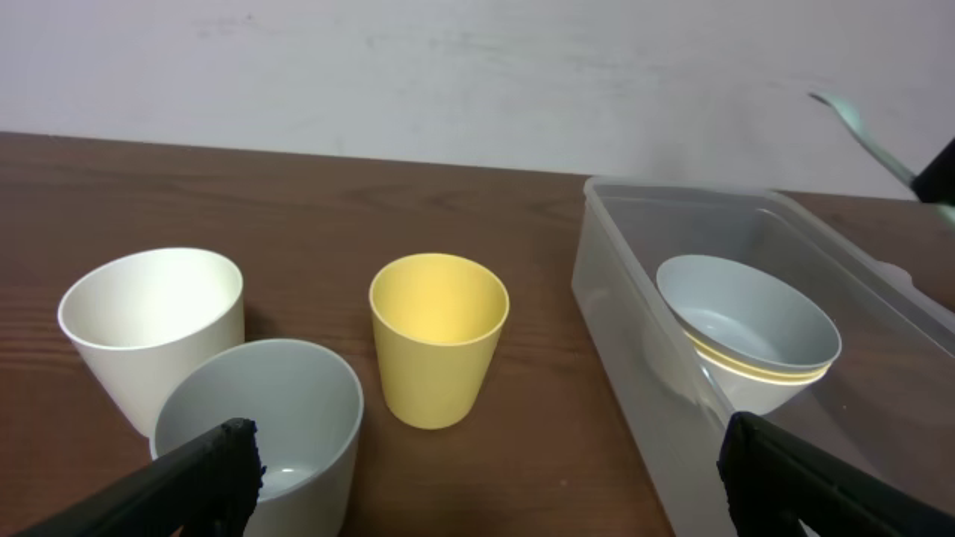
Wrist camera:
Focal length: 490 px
Which direction, left or right, would a camera pan that heads toward the white cup @ <151, 315>?
A) right
B) left
=> B)
Which direction word would mislead someone about where the yellow cup @ <439, 299> is relative to the white cup @ <151, 315>, left or right?
A) left
B) right
=> A)
